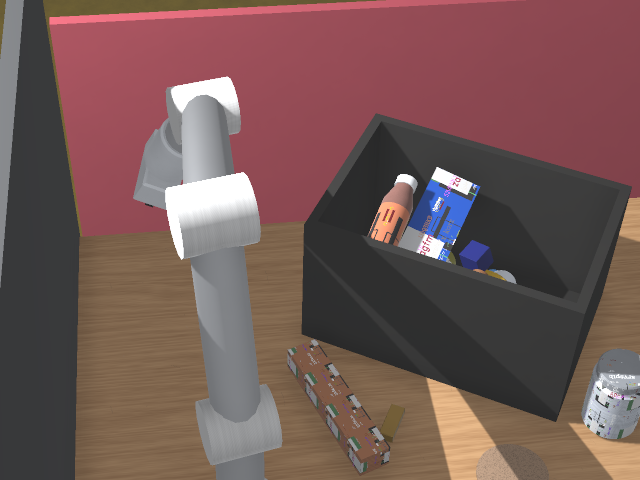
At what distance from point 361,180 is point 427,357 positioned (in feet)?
0.905

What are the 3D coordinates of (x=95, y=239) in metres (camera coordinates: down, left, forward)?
(-0.001, 0.349, 1.879)

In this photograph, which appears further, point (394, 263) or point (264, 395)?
point (394, 263)

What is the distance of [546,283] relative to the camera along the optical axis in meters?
1.832

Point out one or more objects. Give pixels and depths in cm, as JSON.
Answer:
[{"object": "jar", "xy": [613, 395], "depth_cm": 156.8}, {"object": "box", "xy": [338, 407], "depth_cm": 161.0}]

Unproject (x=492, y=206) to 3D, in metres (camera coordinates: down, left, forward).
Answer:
(-0.049, -0.253, 1.776)

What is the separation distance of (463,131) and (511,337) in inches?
24.52

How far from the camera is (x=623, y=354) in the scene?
1.594 m

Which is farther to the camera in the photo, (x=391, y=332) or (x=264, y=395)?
(x=391, y=332)

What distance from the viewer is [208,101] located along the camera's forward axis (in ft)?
5.040

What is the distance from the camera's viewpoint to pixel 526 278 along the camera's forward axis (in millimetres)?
1838

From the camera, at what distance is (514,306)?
1.537 metres

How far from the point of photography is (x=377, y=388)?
1683 mm

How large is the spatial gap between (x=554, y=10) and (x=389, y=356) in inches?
25.82

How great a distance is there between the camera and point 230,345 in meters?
1.304

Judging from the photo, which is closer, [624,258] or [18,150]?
[18,150]

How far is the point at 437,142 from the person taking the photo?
173.9cm

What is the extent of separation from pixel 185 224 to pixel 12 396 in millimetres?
245
